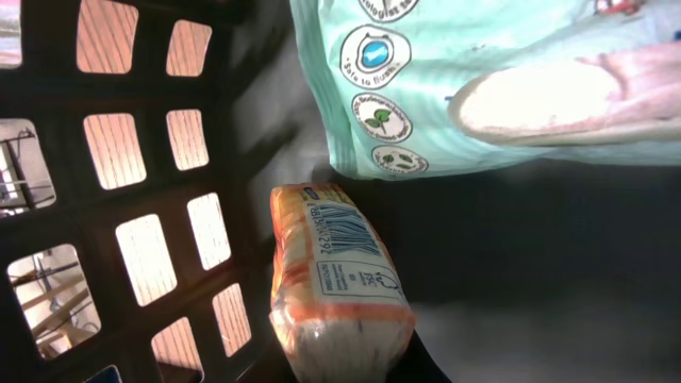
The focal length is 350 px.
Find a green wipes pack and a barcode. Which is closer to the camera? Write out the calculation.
Green wipes pack: pixel (429, 116), depth ≈ 6.8 cm
Barcode: pixel (346, 225), depth ≈ 9.2 cm
Comparison: 6.8 < 9.2
Closer: green wipes pack
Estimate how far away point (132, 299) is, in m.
0.10
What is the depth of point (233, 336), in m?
0.13
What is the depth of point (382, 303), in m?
0.07
